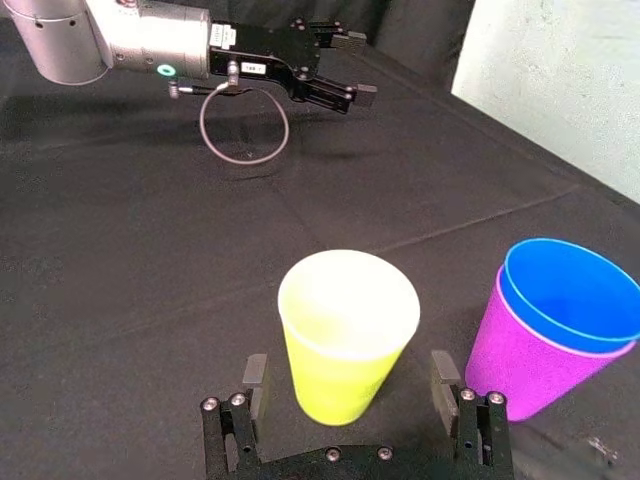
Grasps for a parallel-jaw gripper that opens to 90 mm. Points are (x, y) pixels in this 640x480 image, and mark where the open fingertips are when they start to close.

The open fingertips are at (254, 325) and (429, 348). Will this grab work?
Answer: Yes

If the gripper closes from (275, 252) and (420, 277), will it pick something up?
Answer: No

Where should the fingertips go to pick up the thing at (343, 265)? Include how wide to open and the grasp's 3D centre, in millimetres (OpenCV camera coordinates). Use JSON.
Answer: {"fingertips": [[258, 319], [427, 354]], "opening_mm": 85, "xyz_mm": [9, 45, 194]}

